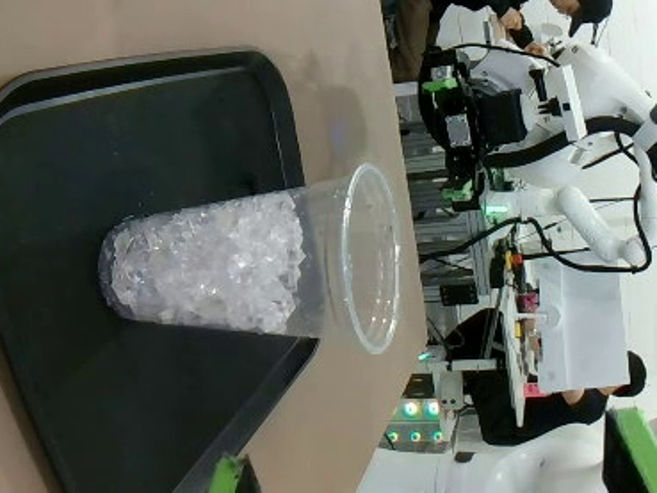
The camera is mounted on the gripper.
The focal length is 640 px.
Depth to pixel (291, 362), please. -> ~54.1 cm
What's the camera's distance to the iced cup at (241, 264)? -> ~30.1 cm
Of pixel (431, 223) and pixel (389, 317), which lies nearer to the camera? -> pixel (389, 317)
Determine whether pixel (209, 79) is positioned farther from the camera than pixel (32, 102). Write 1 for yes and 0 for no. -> 1
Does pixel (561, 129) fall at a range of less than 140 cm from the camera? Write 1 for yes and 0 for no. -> 1
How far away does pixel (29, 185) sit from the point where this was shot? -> ~30.1 cm
